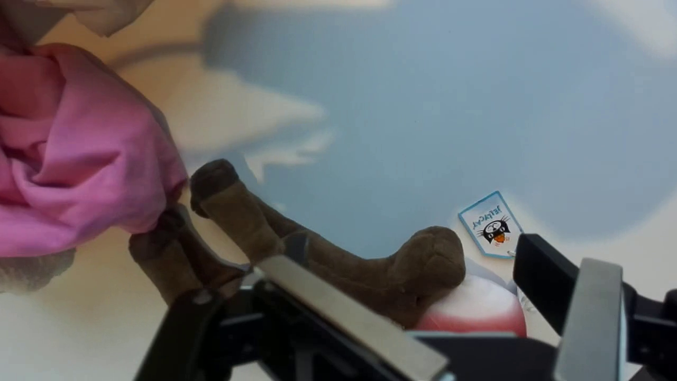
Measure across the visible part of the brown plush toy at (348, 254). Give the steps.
Actual span: about 19.9 cm
Edge pixels: (191, 206), (455, 287)
Span in the image = sqrt((455 - 191)^2 + (287 - 206)^2) = 276 px
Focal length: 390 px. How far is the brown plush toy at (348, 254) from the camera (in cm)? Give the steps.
Distance = focal length * actual span / span in the image = 390 * 19.9 / 276 = 28.1 cm
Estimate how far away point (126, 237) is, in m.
0.309
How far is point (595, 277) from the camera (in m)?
0.119
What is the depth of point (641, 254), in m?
0.287
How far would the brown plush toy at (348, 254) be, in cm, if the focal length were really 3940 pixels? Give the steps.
Distance = focal length * actual span / span in the image = 3940 * 19.9 / 276 = 284.1 cm
